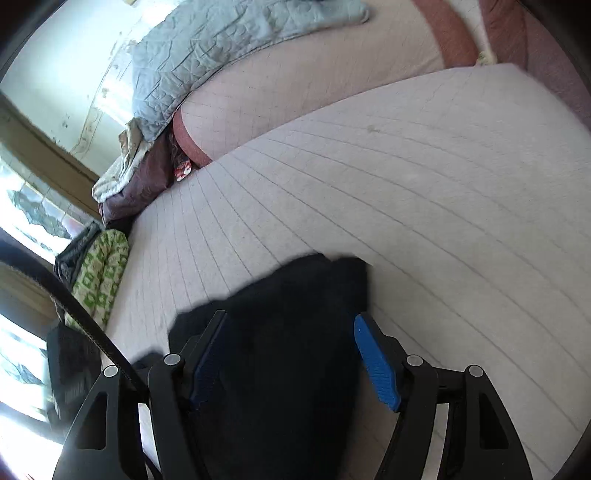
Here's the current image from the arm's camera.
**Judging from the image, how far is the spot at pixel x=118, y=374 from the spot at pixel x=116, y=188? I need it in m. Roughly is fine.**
The distance is about 0.86m.

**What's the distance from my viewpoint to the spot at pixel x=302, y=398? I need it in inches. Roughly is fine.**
It's about 6in away.

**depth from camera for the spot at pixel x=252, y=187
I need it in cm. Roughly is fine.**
That's 36cm.

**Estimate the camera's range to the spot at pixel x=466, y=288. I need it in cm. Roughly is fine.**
Close to 14cm.

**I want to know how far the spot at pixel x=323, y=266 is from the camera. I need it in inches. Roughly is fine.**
Roughly 8in.

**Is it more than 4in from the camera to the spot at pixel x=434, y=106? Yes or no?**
Yes.

